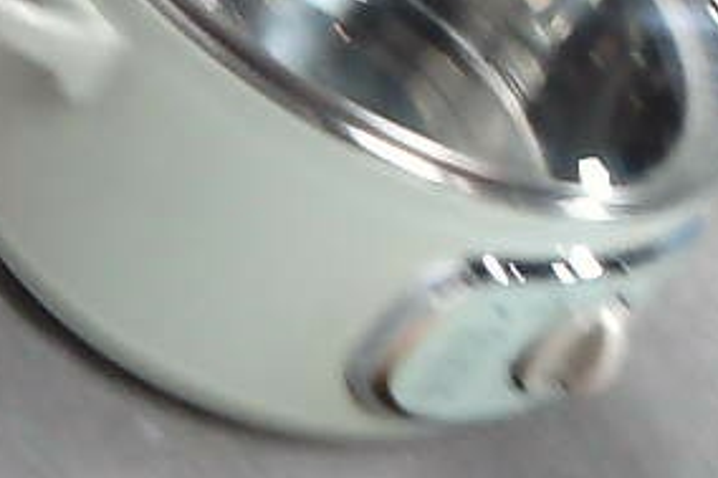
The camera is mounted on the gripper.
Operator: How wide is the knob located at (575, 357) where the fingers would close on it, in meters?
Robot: roughly 0.030 meters
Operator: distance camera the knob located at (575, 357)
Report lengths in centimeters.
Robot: It's 33.8 centimeters away.
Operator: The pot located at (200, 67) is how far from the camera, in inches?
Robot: Depth: 10.2 inches.
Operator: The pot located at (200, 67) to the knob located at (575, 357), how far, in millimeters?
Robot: 140 millimeters or so.
